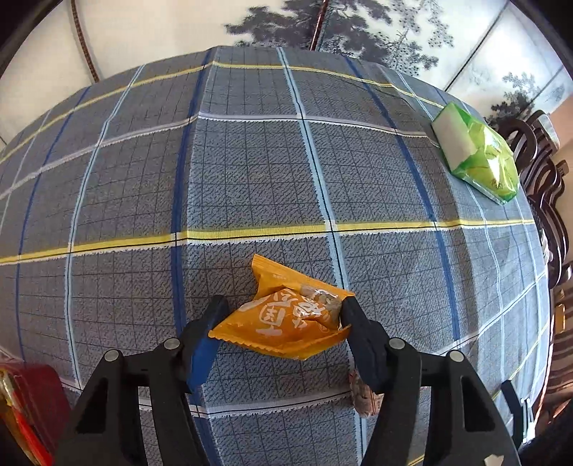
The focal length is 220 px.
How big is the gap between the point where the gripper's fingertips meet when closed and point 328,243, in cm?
4.6

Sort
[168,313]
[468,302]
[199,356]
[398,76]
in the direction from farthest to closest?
1. [398,76]
2. [468,302]
3. [168,313]
4. [199,356]

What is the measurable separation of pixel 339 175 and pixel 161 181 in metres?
0.131

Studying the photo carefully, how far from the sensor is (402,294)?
5.34 inches

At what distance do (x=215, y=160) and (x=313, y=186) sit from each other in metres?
0.072

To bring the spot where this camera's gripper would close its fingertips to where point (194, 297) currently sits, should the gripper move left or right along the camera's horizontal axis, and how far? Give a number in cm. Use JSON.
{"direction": "left", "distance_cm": 5.1}

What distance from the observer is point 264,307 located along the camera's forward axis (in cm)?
8.9

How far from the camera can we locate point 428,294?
139mm

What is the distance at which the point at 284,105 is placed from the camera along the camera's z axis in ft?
0.571

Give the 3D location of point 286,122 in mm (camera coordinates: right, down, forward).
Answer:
(1, -102, 167)

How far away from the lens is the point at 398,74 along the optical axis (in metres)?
0.250

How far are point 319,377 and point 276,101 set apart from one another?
0.730ft

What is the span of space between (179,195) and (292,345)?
0.115m

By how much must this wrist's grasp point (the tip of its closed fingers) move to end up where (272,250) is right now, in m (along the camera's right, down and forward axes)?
(-0.008, -0.031, 0.002)

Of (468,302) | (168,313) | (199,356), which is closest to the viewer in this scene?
(199,356)

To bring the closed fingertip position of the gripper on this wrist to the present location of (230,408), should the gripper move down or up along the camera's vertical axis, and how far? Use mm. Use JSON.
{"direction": "down", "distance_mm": 61}

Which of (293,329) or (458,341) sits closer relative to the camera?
(293,329)

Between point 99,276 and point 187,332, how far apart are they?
0.093 metres

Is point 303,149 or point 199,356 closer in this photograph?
point 199,356

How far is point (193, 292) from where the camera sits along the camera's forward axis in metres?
0.117

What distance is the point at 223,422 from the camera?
9.6 cm

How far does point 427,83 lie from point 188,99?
1.367 ft

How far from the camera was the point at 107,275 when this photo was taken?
111 millimetres

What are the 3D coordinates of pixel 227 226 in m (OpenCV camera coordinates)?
(-0.035, -0.011, 0.132)

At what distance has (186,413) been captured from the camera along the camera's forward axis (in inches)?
1.73

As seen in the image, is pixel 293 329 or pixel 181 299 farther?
pixel 181 299

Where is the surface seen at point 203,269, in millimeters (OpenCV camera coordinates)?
(-47, 14, 122)
